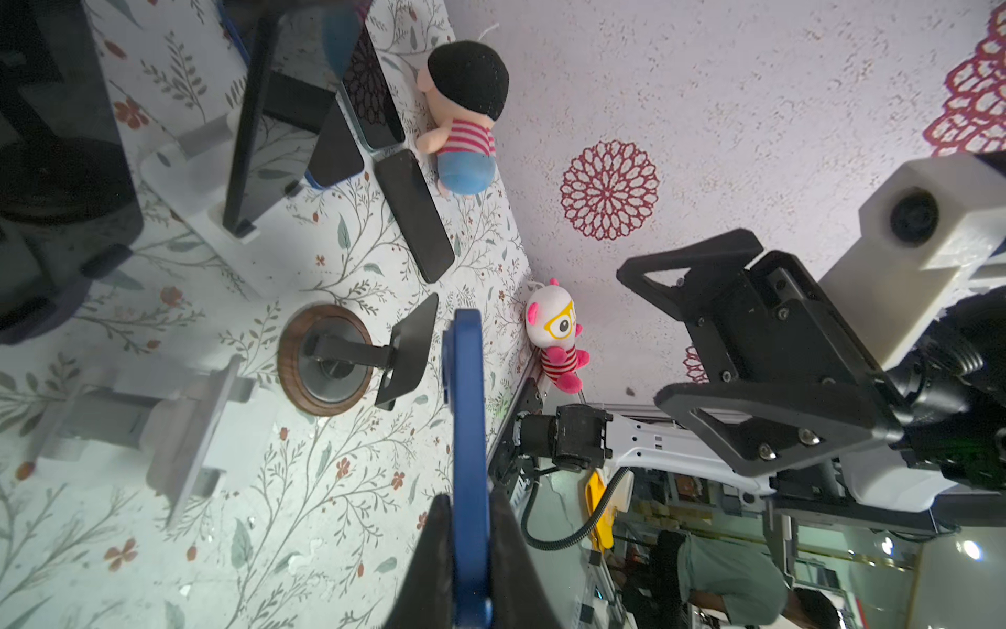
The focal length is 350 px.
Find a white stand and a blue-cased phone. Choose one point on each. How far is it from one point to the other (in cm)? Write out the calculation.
White stand: pixel (155, 422), depth ≈ 14.6 cm
Blue-cased phone: pixel (462, 337), depth ≈ 8.6 cm
Gap in the image plane ≈ 13.5 cm
Depth gap = 14.6 − 8.6 = 6.0 cm
Distance = √(gap in the image plane² + depth gap²) = √(13.5² + 6.0²) = 14.8 cm
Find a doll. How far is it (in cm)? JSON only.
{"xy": [462, 79], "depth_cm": 43.0}
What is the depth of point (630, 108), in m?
0.57
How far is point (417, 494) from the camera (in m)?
0.40
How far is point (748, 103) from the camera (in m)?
0.50
